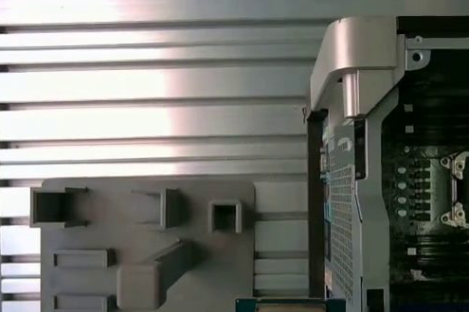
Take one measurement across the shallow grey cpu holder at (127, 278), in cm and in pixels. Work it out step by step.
Real size ~ 21.6 cm
Edges: (42, 280), (252, 276)
Apparent size = sqrt((252 - 42)**2 + (280 - 276)**2) = 210 px
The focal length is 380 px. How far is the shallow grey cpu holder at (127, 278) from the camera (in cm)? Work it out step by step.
Distance from the camera = focal length * real size / apparent size = 380 * 21.6 / 210 = 39.1 cm
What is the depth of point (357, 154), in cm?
23.3
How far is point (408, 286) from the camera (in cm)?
36.6
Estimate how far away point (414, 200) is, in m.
0.36
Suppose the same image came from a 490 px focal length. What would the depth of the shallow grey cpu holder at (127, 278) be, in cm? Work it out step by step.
Distance from the camera = focal length * real size / apparent size = 490 * 21.6 / 210 = 50.4 cm
